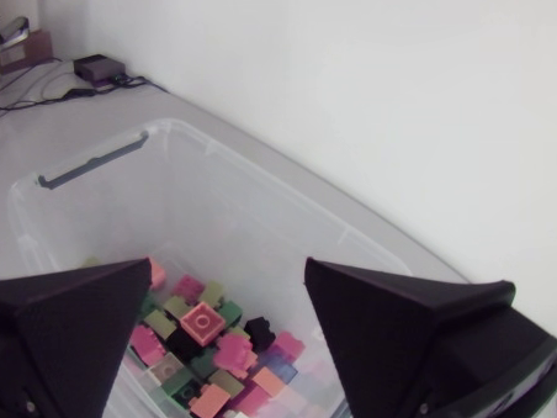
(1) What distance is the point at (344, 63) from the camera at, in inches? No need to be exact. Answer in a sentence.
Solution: From the lens, the point at (344, 63) is about 17 inches away.
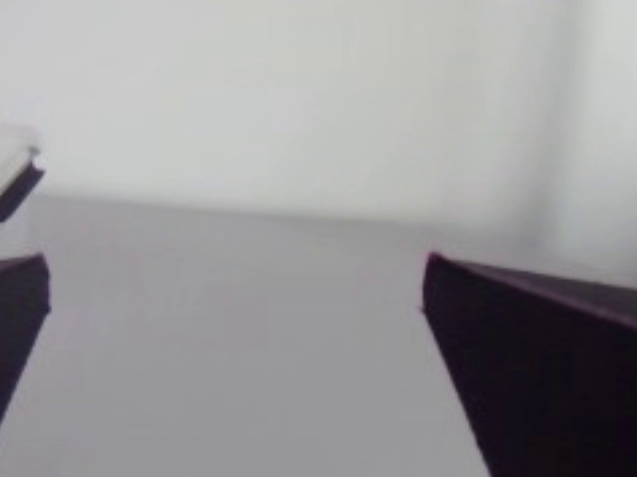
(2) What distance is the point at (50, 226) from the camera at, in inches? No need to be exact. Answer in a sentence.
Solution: From the lens, the point at (50, 226) is about 28 inches away.
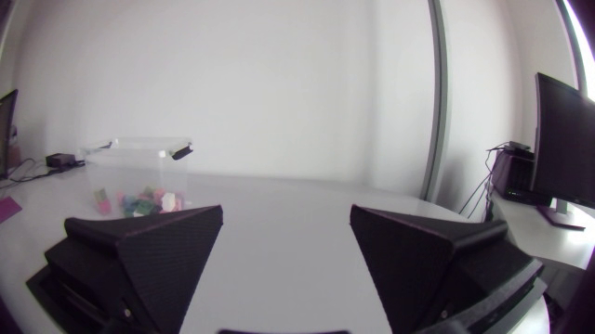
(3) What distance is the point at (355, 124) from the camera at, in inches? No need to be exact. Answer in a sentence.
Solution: From the lens, the point at (355, 124) is about 31 inches away.
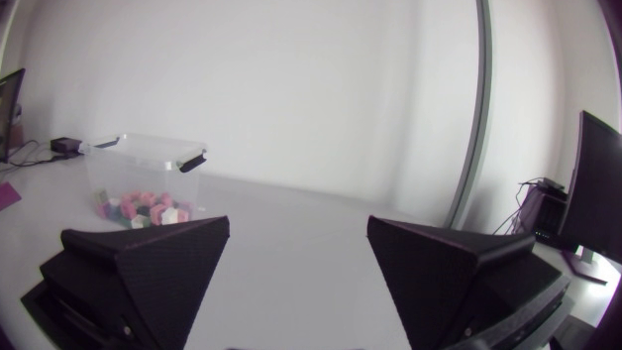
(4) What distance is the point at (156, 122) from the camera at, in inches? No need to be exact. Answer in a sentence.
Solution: From the lens, the point at (156, 122) is about 29 inches away.
